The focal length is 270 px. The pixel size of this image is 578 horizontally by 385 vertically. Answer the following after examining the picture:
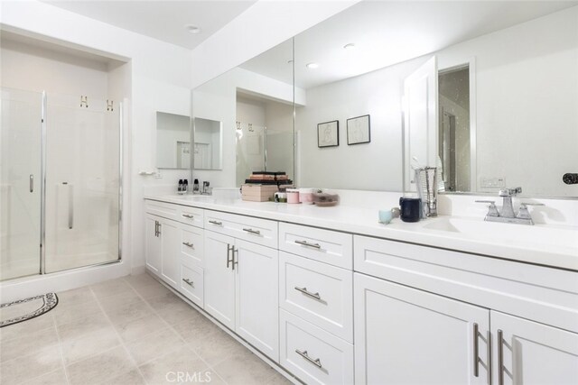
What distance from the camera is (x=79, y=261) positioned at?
287 cm

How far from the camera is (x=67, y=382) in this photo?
1.40m

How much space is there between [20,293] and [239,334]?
7.01ft

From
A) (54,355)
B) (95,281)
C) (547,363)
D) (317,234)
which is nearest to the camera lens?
(547,363)

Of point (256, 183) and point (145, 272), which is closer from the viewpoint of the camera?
point (256, 183)

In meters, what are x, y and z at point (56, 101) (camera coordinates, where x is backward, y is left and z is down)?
(-2.80, 2.38, -0.93)

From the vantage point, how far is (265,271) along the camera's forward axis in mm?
1475

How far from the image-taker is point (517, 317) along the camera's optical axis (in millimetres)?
746

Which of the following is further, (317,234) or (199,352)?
(199,352)

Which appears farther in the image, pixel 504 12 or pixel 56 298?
pixel 56 298

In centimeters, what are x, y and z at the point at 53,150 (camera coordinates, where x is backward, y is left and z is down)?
(-278, 238, -43)

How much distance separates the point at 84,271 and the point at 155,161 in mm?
1313

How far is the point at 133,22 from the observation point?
109 inches

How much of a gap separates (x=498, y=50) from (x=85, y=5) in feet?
10.7

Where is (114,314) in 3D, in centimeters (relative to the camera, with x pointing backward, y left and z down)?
(-211, 135, 94)

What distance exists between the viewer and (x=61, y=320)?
6.61 feet

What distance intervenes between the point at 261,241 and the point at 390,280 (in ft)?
2.38

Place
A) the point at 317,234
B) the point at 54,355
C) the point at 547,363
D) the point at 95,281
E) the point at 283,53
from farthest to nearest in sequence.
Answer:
the point at 95,281, the point at 283,53, the point at 54,355, the point at 317,234, the point at 547,363

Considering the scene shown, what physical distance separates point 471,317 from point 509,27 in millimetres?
1278

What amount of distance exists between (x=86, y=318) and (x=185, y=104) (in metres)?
2.45

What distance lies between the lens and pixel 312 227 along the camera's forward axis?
4.10 ft

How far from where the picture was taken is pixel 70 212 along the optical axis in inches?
116

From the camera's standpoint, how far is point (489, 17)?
1278mm
